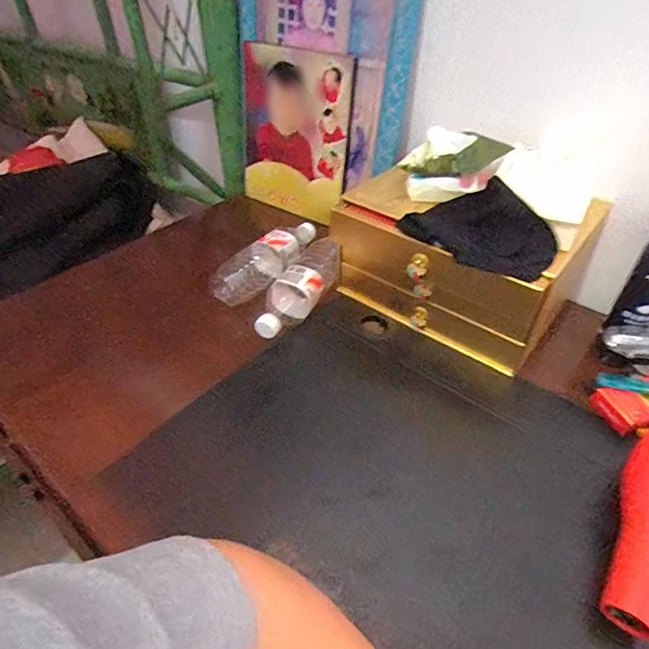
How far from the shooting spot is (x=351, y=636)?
30.1 centimetres

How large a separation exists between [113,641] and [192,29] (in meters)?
0.976

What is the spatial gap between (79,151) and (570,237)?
1.470 meters

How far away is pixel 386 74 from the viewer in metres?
0.729

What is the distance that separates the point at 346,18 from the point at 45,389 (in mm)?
958

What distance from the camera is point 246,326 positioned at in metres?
0.795

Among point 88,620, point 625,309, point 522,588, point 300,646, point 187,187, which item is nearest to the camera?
point 88,620

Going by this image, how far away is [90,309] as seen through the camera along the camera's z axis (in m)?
0.934

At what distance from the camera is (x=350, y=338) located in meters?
0.686

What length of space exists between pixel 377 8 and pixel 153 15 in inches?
15.14

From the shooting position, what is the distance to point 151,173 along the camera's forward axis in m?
1.184

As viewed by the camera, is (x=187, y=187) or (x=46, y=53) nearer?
(x=46, y=53)

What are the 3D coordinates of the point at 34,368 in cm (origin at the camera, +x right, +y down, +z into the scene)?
(-62.7, 9.6, 98.0)

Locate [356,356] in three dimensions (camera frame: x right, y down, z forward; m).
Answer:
(0.048, 0.049, 0.682)

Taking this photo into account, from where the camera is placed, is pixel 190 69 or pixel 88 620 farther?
pixel 190 69

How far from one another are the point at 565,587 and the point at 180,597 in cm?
40.1

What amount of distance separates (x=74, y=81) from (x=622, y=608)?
60.86 inches

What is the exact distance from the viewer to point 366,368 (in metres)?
0.679

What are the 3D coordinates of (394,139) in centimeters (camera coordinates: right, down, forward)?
(11.9, -31.4, 77.2)

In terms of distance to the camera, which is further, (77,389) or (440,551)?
(77,389)

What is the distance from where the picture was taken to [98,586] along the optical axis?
0.227 m

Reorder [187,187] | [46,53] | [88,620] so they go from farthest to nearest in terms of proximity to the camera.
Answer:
[187,187] > [46,53] > [88,620]

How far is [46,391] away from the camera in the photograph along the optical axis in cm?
100.9
